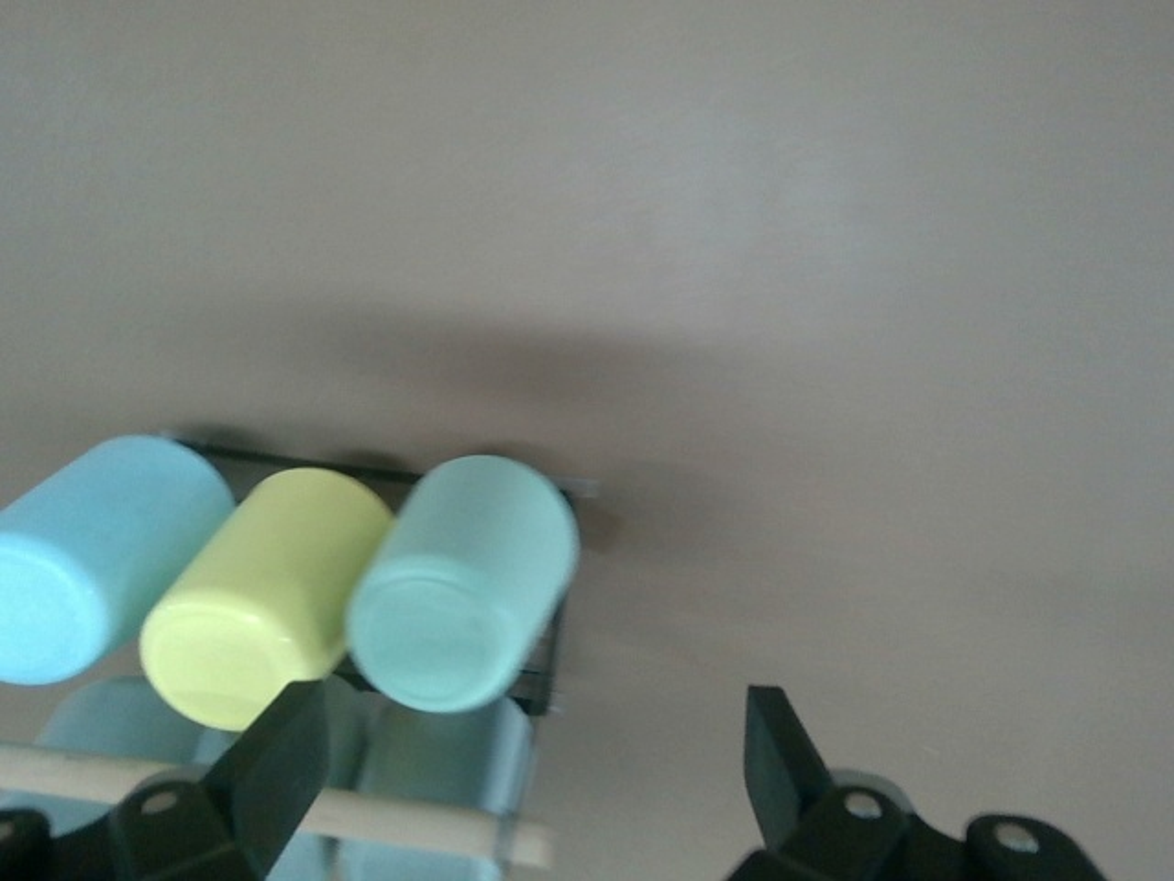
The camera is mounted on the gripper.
Prompt: Width of the mint cup at <468, 588> please. Use m.
Response: 0.065 m

Prompt: The mint cup at <468, 588>: how long (m)?
Response: 0.103 m

Prompt: How far does the mint cup at <468, 588> lie from the point of view of this shot (m)?
Response: 0.225 m

Prompt: Say the depth of the rod at <406, 832>. Use m.
Response: 0.225 m

Prompt: In this picture, how far from the camera is the blue cup at <101, 560> (m)?
Response: 0.237 m

